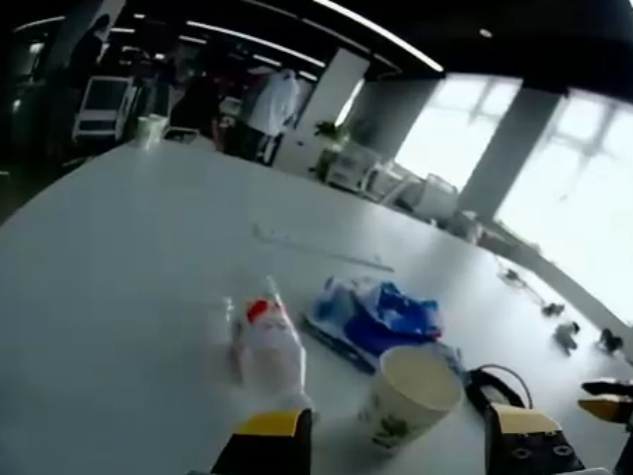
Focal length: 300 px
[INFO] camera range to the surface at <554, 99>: 7.1 feet.
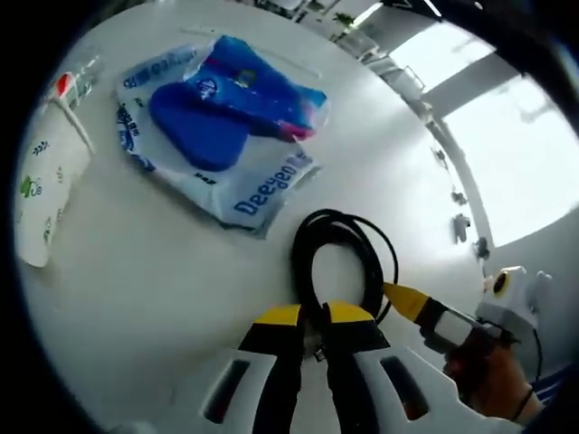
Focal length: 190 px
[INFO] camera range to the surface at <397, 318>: 0.6 feet.
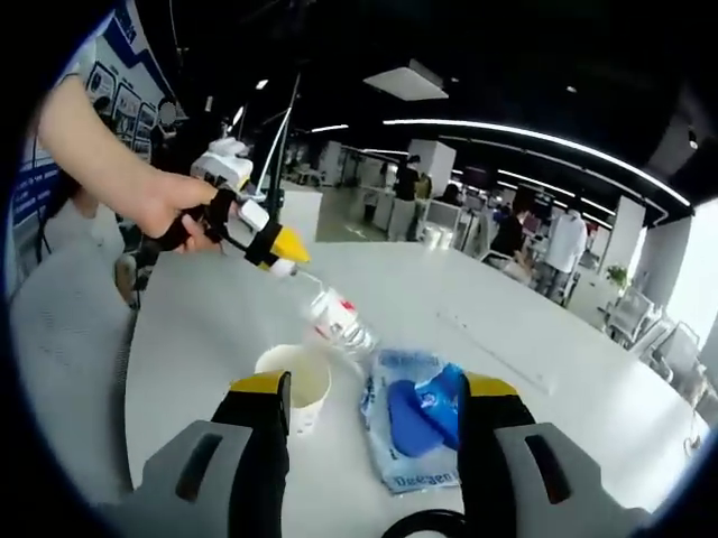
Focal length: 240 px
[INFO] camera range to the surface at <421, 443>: 0.7 feet.
